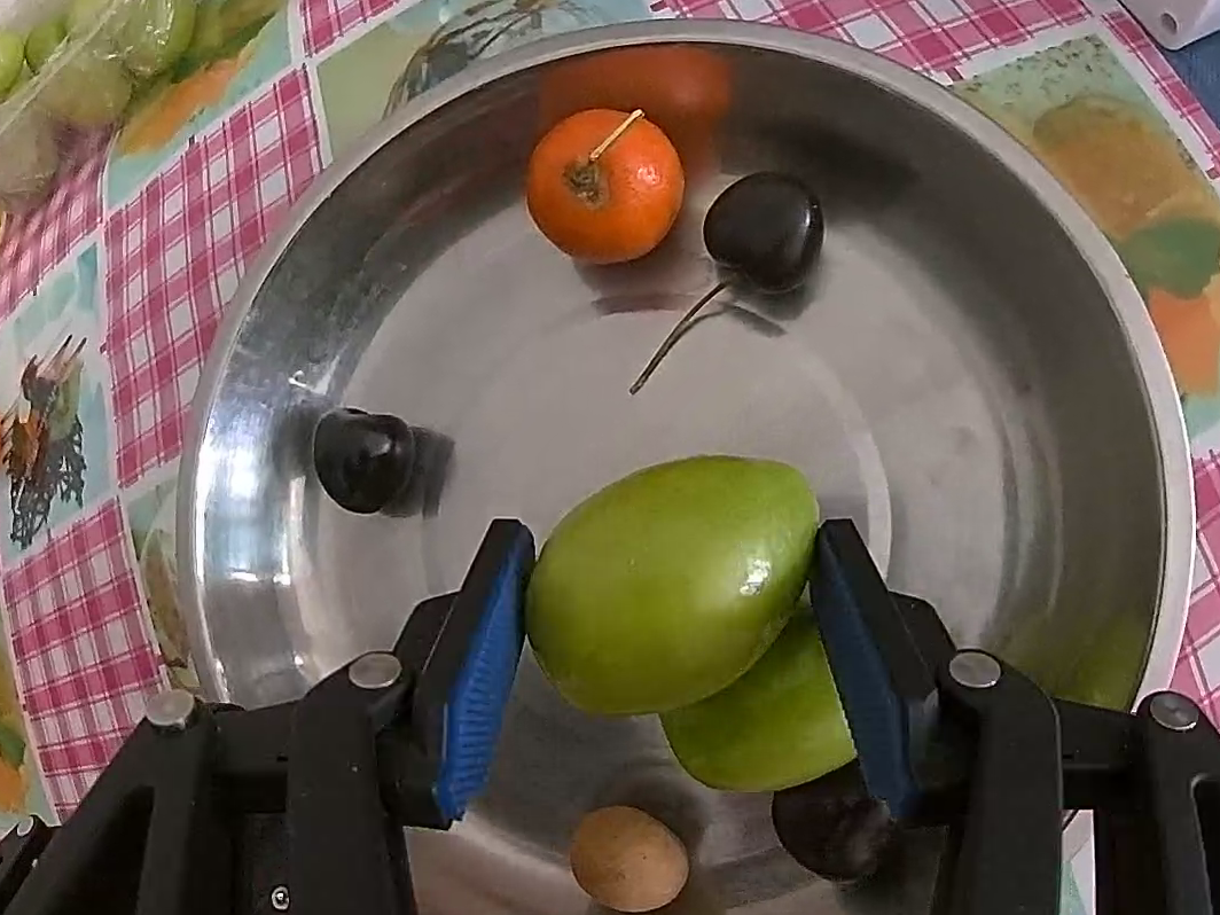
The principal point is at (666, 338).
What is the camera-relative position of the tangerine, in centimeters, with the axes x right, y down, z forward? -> (-1.3, -3.8, 15.2)
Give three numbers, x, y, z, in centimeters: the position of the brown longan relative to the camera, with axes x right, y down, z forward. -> (-0.7, 10.5, 12.0)
